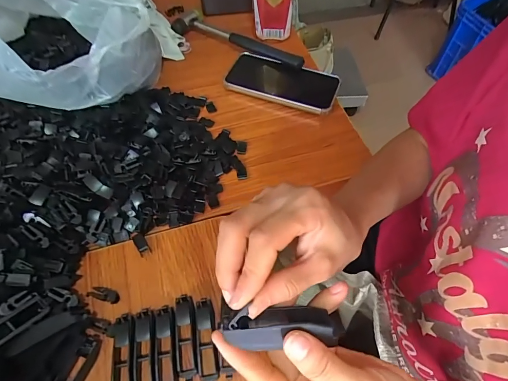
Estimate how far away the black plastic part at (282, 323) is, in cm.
19.7
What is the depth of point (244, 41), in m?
0.521
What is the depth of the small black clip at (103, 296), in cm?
32.7
